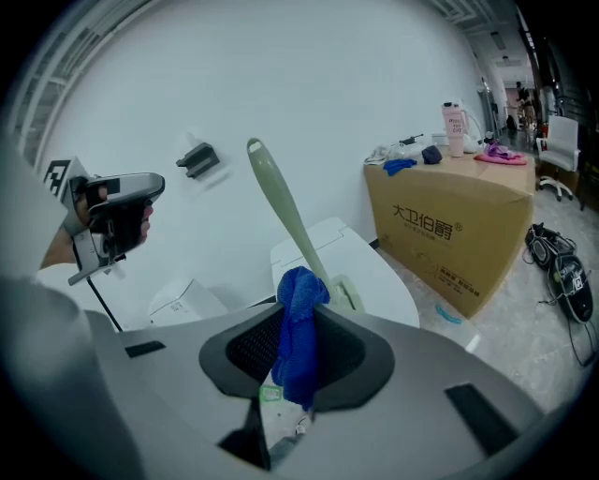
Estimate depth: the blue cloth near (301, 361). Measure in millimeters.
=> About 85 mm.
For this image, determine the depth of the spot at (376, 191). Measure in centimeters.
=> About 75.2 cm.
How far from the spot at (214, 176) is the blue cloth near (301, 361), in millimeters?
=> About 762 mm.
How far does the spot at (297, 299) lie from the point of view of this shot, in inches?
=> About 4.1 in.
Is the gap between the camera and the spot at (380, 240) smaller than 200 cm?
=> Yes.
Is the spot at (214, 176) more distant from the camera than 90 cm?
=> No.
